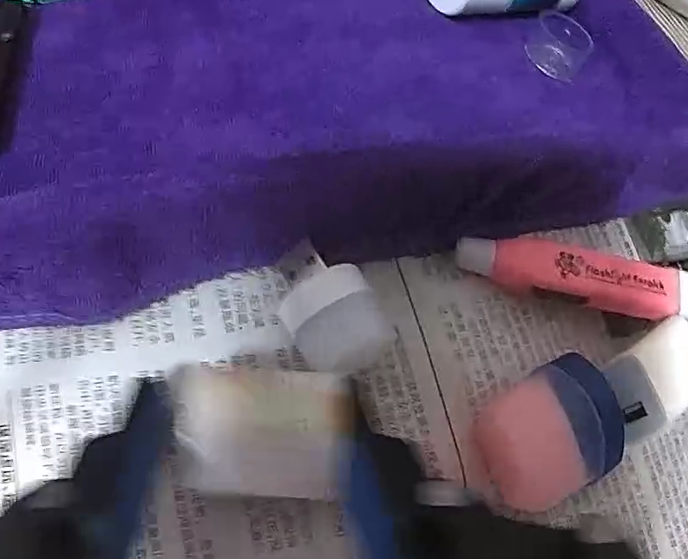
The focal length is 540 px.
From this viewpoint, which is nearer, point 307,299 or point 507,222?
point 307,299

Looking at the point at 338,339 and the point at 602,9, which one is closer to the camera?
the point at 338,339

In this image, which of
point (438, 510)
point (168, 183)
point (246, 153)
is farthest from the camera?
point (246, 153)

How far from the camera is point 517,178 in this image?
0.460 feet

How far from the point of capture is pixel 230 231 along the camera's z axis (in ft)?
0.40

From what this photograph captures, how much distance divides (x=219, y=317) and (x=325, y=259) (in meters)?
0.03

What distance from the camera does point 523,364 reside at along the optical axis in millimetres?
150

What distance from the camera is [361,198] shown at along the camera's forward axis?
0.421ft

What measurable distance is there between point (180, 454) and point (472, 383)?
8.1cm

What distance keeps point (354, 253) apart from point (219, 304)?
3.9cm

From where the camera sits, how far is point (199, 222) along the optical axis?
117 millimetres

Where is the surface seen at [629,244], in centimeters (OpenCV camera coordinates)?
(10.9, -1.2, 18.1)

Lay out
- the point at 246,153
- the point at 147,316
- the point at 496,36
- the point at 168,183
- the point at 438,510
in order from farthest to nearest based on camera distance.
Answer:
the point at 496,36, the point at 246,153, the point at 147,316, the point at 168,183, the point at 438,510

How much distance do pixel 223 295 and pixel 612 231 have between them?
0.466 feet

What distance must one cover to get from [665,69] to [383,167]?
0.17 m

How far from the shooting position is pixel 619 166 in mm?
153

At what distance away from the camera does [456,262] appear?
158 mm

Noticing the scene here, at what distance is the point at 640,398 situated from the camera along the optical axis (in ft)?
0.42

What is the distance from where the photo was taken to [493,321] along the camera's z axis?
0.506 ft

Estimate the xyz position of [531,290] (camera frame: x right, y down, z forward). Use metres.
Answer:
(0.055, 0.003, 0.150)

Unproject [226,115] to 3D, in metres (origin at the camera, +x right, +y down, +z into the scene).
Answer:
(-0.037, -0.053, 0.162)

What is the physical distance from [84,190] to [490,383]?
11.7 cm

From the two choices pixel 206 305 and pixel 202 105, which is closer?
pixel 206 305
